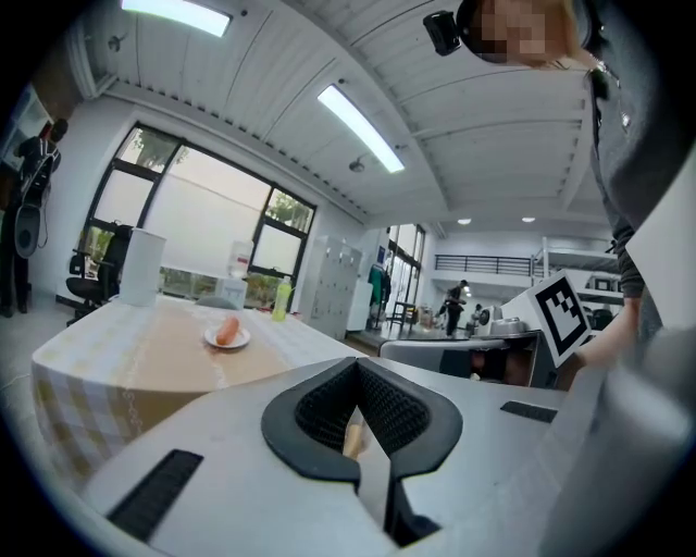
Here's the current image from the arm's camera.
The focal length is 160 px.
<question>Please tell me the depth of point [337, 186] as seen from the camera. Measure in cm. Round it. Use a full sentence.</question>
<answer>The z-distance from the camera to point [337, 186] is 284 cm.</answer>
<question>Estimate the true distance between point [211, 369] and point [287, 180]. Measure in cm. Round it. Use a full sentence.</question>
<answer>Point [287, 180] lies at a distance from point [211, 369] of about 294 cm.</answer>
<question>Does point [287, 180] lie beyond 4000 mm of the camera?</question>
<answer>no</answer>
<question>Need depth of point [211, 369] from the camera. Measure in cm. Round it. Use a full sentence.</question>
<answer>Point [211, 369] lies at roughly 23 cm from the camera.</answer>
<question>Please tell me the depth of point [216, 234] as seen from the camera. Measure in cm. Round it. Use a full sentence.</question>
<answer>The estimated depth of point [216, 234] from the camera is 198 cm.</answer>
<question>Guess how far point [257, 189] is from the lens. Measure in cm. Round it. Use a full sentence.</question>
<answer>Looking through the camera, point [257, 189] is about 231 cm away.</answer>
